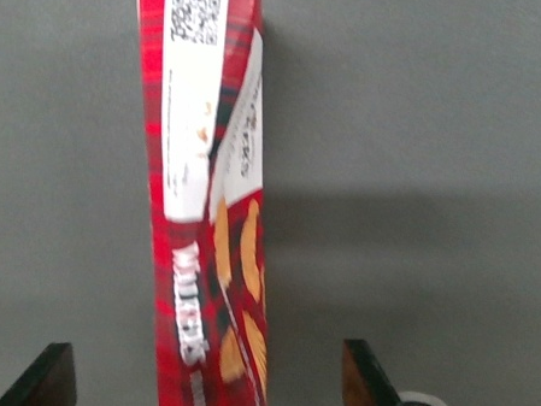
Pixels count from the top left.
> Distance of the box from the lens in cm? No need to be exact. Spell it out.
Sixteen centimetres
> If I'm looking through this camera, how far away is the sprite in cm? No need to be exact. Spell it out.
Not in frame
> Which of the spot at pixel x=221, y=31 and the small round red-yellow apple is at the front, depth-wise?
Not in frame
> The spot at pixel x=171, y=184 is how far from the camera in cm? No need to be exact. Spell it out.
Fifteen centimetres
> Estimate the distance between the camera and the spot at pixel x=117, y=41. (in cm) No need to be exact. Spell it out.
Twenty-four centimetres
